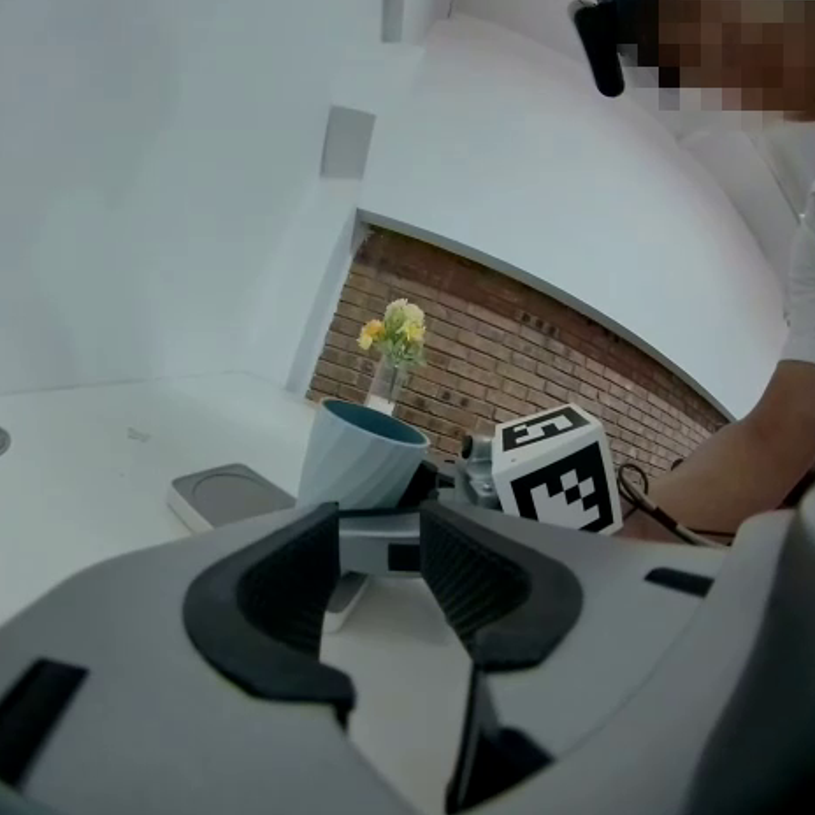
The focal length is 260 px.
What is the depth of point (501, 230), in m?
0.80
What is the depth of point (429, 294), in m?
0.95
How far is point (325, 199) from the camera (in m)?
0.73
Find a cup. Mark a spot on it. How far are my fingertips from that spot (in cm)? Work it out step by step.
Where the fingertips would meet: at (403, 503), depth: about 11.0 cm
Cup: at (359, 457), depth: about 14.3 cm
Ahead = object depth - fingertip depth = 14.3 - 11.0 = 3.3 cm
Right of the fingertips: about -2.2 cm
Down from the fingertips: about -1.1 cm
Straight-line distance = sqrt(ahead^2 + right^2 + down^2) = sqrt(3.3^2 + (-2.2)^2 + (-1.1)^2) = 4.1 cm
